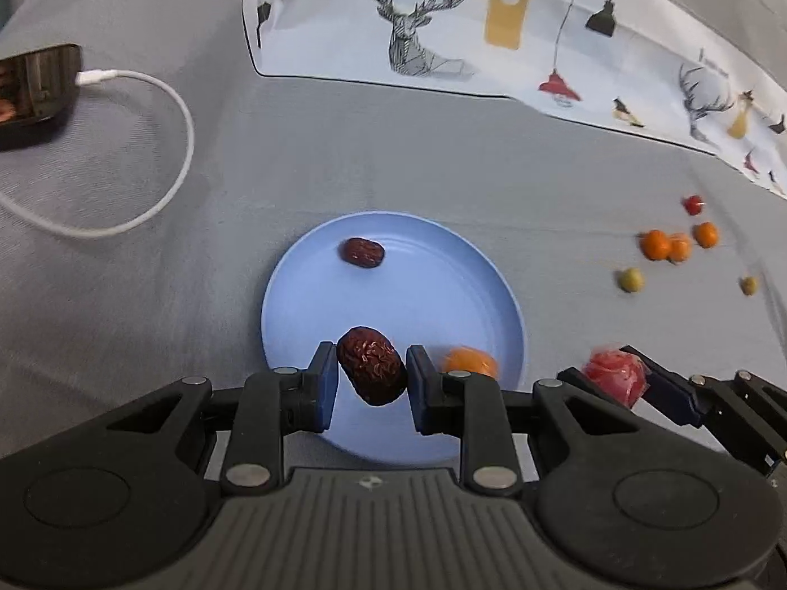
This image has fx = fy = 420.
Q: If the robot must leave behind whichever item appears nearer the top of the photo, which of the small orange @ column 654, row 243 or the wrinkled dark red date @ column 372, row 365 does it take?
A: the wrinkled dark red date
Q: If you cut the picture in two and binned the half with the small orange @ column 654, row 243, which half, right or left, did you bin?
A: right
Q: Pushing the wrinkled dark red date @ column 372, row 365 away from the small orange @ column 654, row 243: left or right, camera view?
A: left
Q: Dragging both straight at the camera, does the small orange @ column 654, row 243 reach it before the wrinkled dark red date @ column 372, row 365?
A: no
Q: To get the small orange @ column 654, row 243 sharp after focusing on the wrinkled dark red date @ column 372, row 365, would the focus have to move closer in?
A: no
